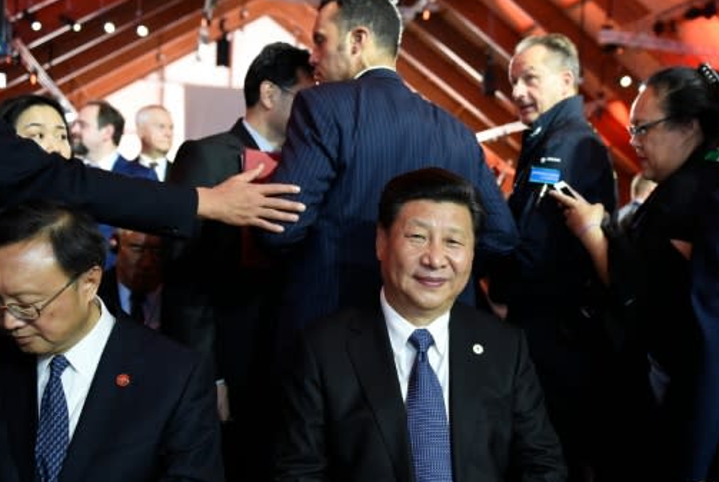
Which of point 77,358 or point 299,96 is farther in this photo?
point 299,96

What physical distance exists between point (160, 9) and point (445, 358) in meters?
12.9

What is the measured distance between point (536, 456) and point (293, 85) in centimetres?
153

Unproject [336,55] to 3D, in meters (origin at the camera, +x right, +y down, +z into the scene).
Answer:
(-0.07, -0.53, 2.58)

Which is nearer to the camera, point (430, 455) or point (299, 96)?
point (430, 455)

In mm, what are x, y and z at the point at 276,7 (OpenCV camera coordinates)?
(-1656, -4655, 18004)

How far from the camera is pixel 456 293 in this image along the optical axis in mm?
2037

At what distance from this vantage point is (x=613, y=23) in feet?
34.3

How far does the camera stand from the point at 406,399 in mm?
1956

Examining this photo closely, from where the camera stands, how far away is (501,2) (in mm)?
12846

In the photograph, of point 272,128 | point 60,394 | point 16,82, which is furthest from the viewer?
point 16,82

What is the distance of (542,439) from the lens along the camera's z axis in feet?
6.66

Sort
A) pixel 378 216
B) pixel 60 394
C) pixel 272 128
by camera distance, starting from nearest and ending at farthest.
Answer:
pixel 60 394, pixel 378 216, pixel 272 128

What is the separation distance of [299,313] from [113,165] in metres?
2.48

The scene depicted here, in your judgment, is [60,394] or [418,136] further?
[418,136]

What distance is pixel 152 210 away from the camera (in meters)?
2.10

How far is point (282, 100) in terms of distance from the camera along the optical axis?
2.99 meters

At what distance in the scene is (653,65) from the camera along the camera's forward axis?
1135cm

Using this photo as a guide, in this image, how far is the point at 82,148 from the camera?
551 cm

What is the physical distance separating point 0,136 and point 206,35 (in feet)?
48.2

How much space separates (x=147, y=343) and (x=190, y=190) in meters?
0.47

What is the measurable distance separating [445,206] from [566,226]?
0.73m

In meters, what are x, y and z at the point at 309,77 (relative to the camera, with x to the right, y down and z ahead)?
(-0.17, -0.55, 3.02)
